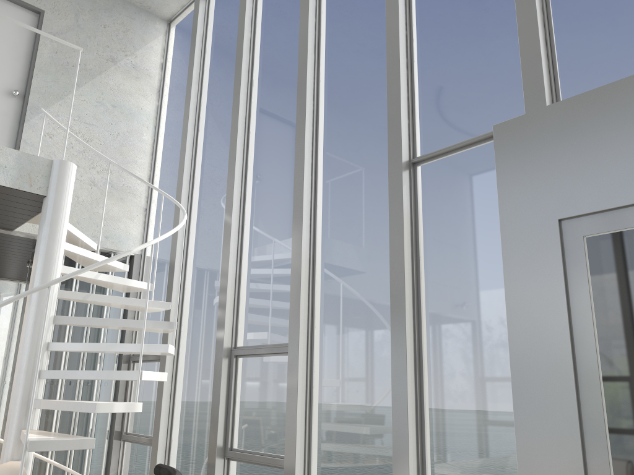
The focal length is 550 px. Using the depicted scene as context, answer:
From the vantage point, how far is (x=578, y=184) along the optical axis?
2563 mm

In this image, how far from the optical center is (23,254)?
6100 mm

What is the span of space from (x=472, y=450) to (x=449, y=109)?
195cm

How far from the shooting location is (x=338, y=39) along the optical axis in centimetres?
430

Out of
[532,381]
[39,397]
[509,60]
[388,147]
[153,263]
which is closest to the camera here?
[532,381]

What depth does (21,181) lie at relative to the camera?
4123 mm

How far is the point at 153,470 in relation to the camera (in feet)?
15.7

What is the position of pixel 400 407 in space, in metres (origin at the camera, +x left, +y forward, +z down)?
(-0.46, 3.04, 0.94)

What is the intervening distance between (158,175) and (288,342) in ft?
10.1

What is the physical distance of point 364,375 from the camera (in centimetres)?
342

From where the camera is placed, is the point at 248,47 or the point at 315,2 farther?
the point at 248,47

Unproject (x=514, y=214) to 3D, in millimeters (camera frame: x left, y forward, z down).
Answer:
(-995, 2771, -114)

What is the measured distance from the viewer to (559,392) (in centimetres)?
244

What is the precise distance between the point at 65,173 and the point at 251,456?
102 inches

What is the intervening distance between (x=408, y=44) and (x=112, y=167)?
3694mm

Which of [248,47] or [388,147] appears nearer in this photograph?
[388,147]

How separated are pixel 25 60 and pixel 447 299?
4.98m

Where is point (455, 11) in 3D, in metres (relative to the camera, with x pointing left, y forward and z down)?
(-0.88, 3.48, -1.43)

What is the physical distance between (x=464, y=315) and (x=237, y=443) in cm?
219

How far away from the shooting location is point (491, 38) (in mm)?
3231

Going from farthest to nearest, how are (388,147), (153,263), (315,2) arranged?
(153,263) > (315,2) > (388,147)

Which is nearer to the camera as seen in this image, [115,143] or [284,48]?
[284,48]

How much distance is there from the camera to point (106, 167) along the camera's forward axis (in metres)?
5.93
